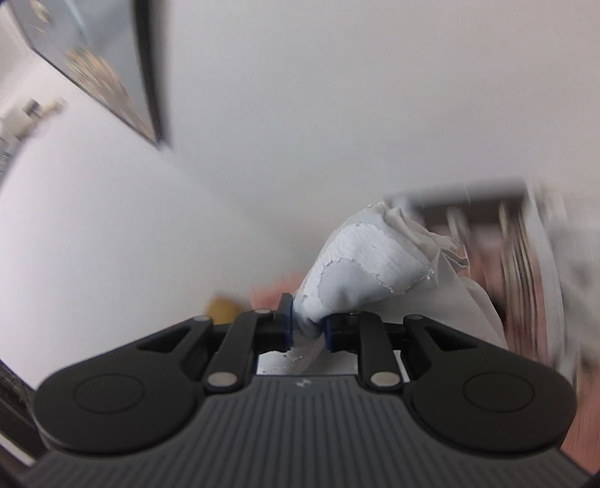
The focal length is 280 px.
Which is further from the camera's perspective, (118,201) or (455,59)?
(118,201)

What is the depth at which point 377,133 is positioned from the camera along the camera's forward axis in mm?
318

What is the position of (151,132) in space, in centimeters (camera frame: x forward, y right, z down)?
(76.1, -49.4, -32.4)

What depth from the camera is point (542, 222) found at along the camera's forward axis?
0.197 m

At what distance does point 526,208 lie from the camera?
22.1cm

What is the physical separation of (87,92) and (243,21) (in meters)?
0.990

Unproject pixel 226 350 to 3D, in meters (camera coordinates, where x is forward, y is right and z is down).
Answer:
(0.070, -0.022, 0.032)

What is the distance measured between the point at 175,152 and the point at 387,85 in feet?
2.938

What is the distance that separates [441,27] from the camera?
0.153 meters

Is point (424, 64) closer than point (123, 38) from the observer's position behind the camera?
Yes

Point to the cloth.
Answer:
[371,263]

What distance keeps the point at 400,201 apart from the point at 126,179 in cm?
120.5

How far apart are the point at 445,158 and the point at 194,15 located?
0.373 metres

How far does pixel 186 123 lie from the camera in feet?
2.032

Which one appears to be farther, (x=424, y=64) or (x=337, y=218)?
(x=337, y=218)

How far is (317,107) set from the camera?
33.5 centimetres

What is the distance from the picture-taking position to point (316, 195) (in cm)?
59.1

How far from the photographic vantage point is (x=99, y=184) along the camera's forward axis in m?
1.037
